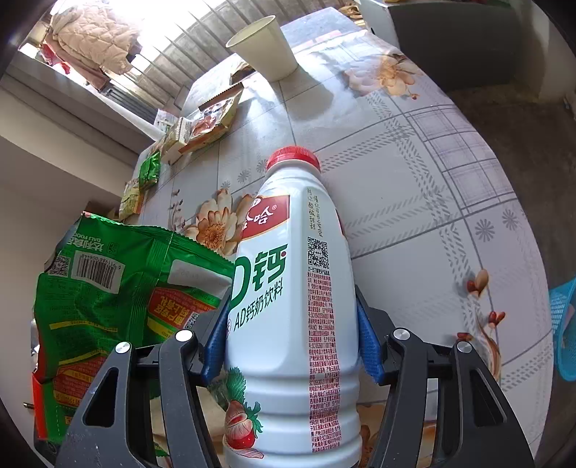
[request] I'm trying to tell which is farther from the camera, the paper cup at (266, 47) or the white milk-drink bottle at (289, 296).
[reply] paper cup
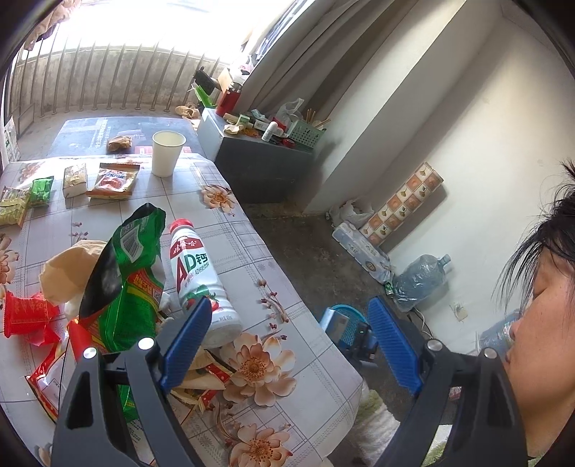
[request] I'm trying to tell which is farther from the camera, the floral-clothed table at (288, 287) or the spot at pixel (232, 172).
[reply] spot at pixel (232, 172)
